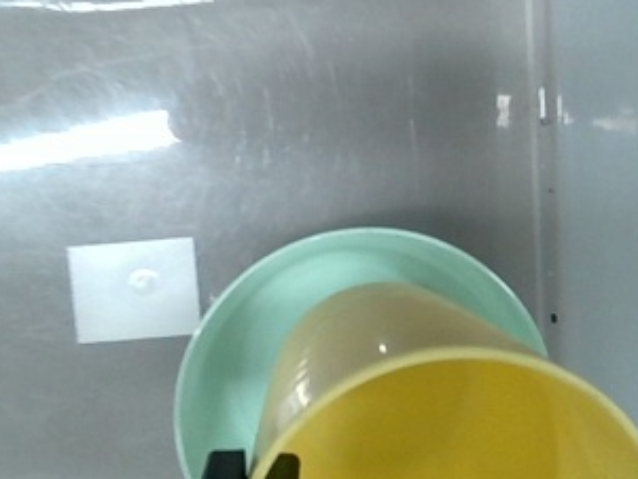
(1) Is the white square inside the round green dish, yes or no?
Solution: No
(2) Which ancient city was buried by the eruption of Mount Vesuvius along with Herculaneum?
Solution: Pompeii was buried by the eruption in AD 79.
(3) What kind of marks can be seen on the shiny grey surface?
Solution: Fine scratches
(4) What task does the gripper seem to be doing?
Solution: Moving a yellow cup over a green dish
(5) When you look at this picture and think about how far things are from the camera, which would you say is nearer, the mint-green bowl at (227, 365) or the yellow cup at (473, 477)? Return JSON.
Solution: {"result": "yellow cup"}
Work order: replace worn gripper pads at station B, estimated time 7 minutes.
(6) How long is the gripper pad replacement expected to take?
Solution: 7 minutes
